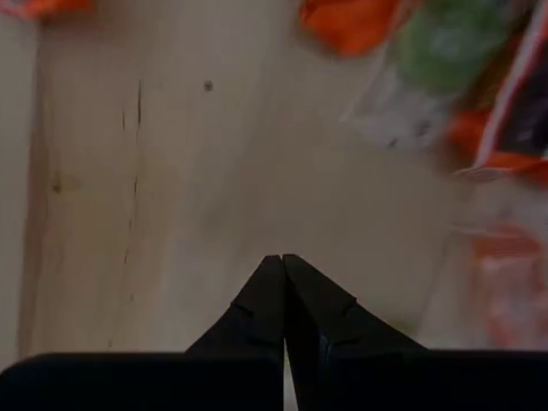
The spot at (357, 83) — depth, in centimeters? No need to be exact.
Approximately 11 cm.
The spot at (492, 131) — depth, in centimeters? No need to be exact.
Approximately 10 cm.
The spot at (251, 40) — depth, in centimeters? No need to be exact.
Approximately 11 cm.
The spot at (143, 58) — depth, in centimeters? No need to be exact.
Approximately 10 cm.
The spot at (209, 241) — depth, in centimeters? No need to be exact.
Approximately 12 cm.
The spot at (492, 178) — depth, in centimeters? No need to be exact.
Approximately 12 cm.
